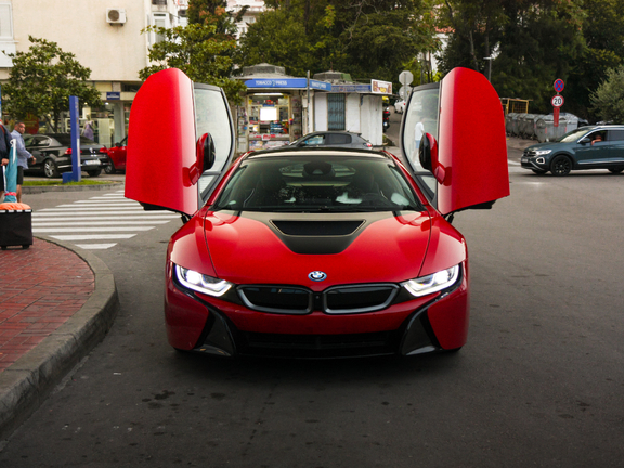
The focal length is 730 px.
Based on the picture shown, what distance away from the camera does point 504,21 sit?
53.0 metres

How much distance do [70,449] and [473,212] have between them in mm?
11621

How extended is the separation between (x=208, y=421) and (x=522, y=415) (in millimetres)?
1619

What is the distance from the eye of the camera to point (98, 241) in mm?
10760

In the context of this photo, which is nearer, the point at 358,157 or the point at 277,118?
the point at 358,157

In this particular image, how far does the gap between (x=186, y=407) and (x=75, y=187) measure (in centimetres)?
1788

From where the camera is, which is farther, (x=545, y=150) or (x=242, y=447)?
(x=545, y=150)

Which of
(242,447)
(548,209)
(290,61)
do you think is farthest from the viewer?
(290,61)

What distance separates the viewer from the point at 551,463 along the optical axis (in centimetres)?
321

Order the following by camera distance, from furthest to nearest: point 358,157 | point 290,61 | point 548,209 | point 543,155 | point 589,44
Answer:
point 589,44, point 290,61, point 543,155, point 548,209, point 358,157

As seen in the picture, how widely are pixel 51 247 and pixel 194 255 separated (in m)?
5.25

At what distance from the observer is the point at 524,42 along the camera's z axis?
188ft

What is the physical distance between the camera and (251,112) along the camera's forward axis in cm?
3556

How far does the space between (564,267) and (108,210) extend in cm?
993

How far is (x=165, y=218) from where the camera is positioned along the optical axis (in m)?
13.8

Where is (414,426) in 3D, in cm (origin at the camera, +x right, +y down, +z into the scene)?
(51, 96, 365)

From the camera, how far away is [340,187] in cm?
560

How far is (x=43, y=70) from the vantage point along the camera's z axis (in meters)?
32.2

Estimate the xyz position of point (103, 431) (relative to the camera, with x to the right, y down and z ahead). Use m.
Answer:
(-1.03, 0.97, 3.62)

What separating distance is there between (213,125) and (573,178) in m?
17.6

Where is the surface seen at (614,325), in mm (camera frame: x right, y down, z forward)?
(2345, 709, 5648)

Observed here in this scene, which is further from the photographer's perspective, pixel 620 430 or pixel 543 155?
pixel 543 155

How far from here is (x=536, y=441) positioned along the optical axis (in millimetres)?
3448
